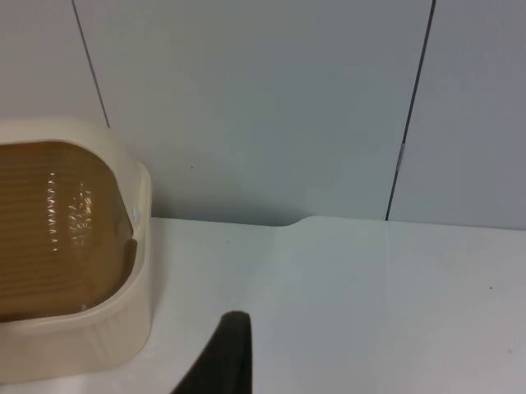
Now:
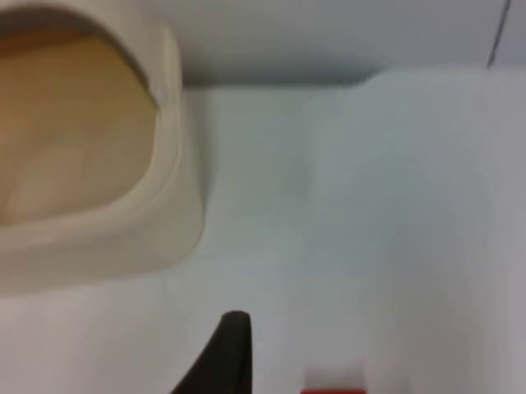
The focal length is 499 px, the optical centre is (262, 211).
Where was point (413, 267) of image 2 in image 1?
[325, 370]
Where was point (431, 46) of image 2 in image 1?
[344, 201]
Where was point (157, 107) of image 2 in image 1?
[130, 224]
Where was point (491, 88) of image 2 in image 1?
[388, 236]
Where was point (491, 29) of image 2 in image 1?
[387, 192]
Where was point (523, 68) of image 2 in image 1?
[412, 223]
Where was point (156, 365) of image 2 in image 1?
out of view
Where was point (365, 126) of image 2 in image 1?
[292, 256]
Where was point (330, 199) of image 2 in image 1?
[262, 311]
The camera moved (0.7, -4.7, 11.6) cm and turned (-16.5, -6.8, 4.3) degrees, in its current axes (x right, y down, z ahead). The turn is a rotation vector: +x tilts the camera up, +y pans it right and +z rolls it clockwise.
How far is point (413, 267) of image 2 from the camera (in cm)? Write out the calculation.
Match in image 1: (325, 370)
Lens distortion: small
Corrected for the turn = (325, 370) rotated by (16.5, 6.8, -4.3) degrees = (389, 216)
Parallax in y = 216 − 267 = -51 px
Pixels from centre = 216 − 211 = 5 px
Depth = (focal length × move down − pixels from centre × move ahead) / parallax = (499 × (-4.7) − 5 × 11.6) / (-51) = (-2345.3 − 58) / (-51) = -2403.3 / (-51) = 47.1 cm
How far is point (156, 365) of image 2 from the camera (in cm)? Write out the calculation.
Match in image 1: out of view, so can't triangulate
Depth ≈ 45.9 cm
